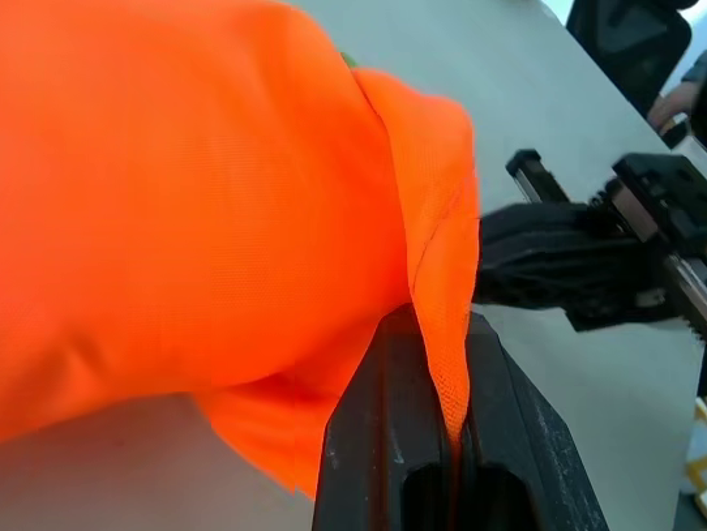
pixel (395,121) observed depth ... 9 cm
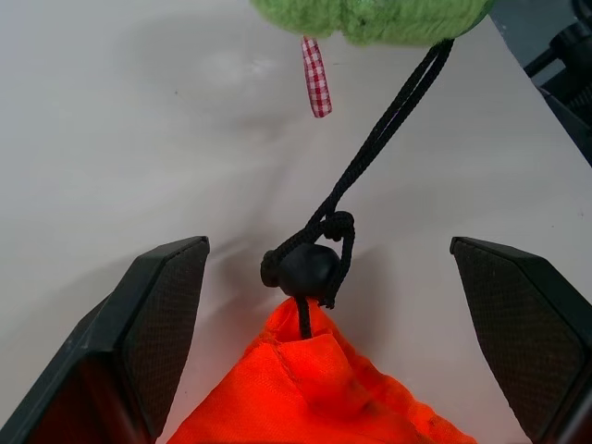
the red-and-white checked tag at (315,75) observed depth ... 10 cm
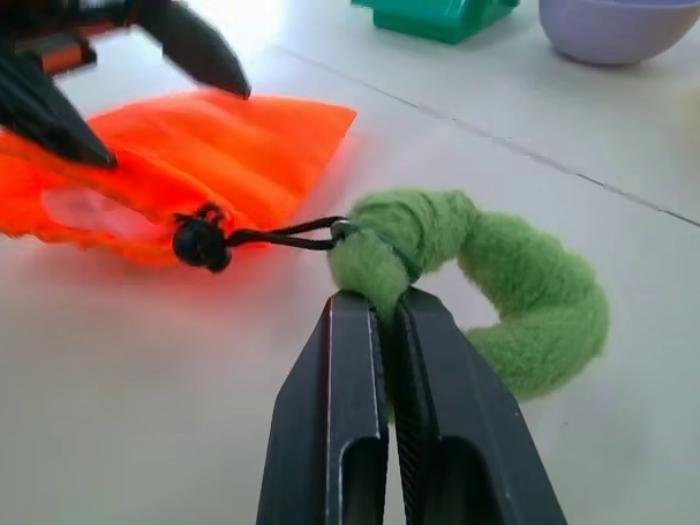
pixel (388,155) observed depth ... 29 cm
